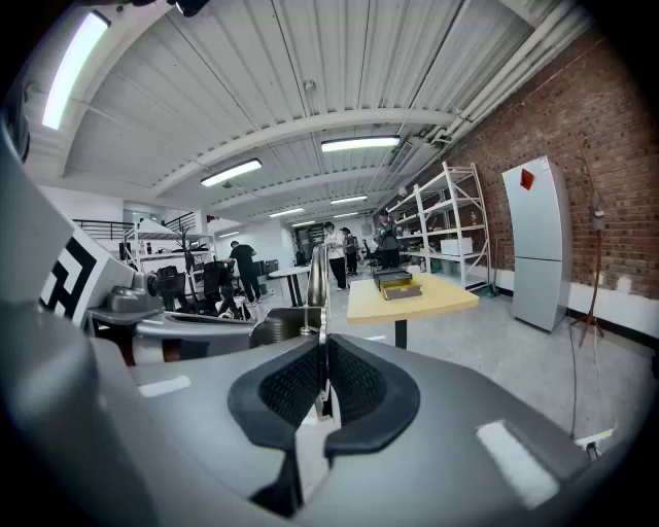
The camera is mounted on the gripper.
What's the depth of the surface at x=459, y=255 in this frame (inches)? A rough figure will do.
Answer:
It's roughly 217 inches from the lens.
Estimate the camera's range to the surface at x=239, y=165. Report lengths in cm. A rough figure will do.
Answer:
The camera is 557 centimetres from the surface at x=239, y=165.
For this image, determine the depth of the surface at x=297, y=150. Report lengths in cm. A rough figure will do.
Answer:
Close to 685 centimetres.
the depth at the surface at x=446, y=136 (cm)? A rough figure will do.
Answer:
The depth is 502 centimetres.
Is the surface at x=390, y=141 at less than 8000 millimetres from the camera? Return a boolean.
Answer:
true
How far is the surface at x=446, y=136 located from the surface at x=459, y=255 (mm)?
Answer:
About 5512 millimetres apart.
